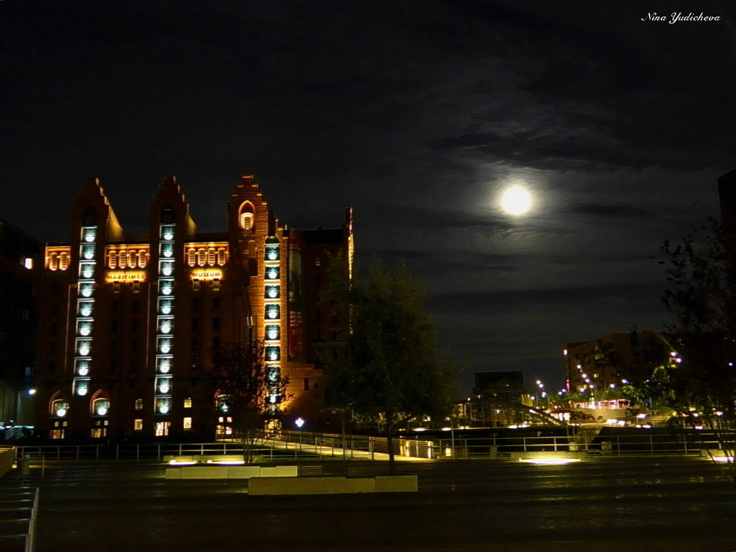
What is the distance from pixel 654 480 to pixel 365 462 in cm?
1484

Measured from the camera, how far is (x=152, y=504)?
72.2 ft

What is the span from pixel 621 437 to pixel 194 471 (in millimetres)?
31467

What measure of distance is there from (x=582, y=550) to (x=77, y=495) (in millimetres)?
18180

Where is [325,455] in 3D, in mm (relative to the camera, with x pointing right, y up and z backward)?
(-2489, -10651, -44125)

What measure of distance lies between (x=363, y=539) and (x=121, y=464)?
1222 inches

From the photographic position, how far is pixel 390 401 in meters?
23.2

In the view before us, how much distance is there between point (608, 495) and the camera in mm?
22203

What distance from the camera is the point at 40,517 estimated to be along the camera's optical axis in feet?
63.2

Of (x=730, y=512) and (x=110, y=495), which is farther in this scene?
(x=110, y=495)

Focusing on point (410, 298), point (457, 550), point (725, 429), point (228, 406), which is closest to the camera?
point (457, 550)

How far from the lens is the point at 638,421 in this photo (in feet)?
258

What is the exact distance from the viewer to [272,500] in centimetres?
2239

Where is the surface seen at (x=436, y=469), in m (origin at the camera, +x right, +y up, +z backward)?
(3.12, -8.87, -34.12)

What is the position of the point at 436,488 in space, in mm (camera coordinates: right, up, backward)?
(2329, -7269, -25438)

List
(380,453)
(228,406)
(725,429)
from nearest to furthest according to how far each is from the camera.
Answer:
(725,429), (228,406), (380,453)

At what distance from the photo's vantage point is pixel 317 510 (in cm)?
2000

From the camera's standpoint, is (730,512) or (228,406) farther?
(228,406)

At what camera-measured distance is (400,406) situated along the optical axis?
930 inches

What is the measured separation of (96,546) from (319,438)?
44.0m

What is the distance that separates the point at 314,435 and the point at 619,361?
44969mm

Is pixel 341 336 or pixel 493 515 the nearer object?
pixel 493 515

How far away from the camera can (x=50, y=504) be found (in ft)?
72.8
